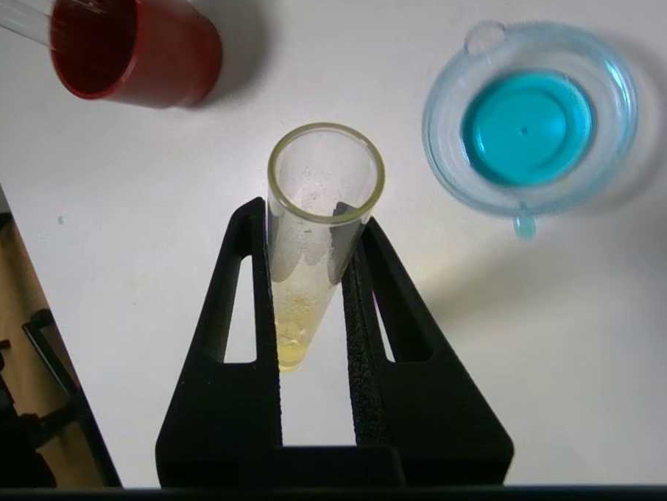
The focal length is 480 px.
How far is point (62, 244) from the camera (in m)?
0.456
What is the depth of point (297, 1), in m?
0.316
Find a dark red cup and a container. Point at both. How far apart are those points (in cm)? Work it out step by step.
Dark red cup: pixel (150, 38), depth ~ 27.2 cm
Container: pixel (618, 96), depth ~ 23.4 cm
Difference in the image plane ~ 24.6 cm
Depth difference = 27.2 - 23.4 = 3.8 cm
Total distance = sqrt(difference in the image plane**2 + depth difference**2) = sqrt(24.6**2 + 3.8**2) = 24.9 cm
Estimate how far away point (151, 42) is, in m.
0.274
